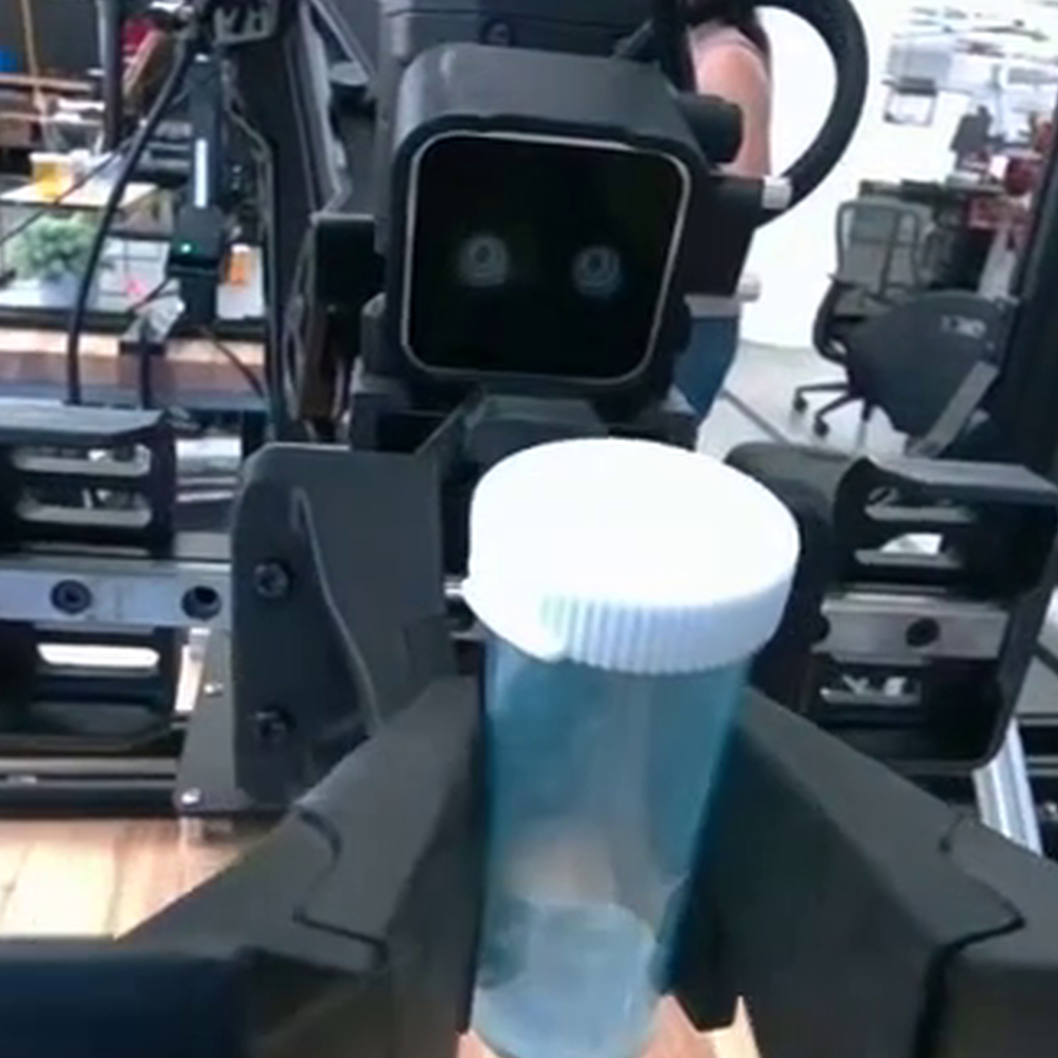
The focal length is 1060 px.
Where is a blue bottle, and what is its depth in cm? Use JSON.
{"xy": [629, 542], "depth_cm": 8.6}
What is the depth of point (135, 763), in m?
0.565
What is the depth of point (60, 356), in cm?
144.4
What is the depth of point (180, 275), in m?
1.529
